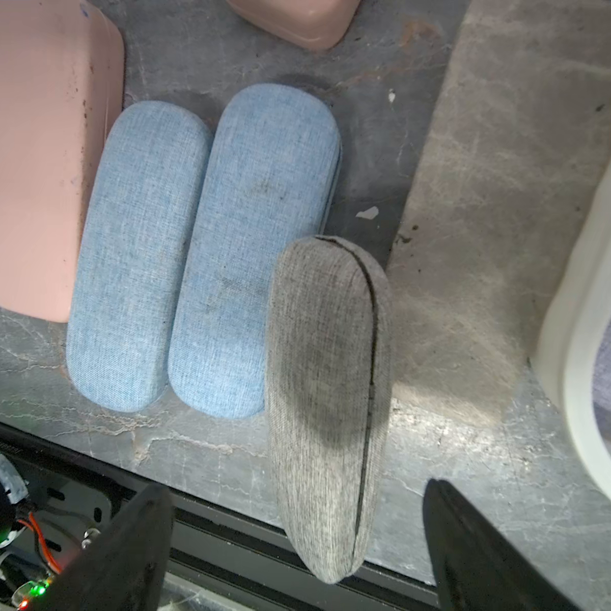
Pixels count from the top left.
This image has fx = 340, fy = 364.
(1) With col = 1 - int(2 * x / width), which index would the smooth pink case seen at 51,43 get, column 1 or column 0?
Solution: column 1
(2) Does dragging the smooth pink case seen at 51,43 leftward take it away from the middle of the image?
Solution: yes
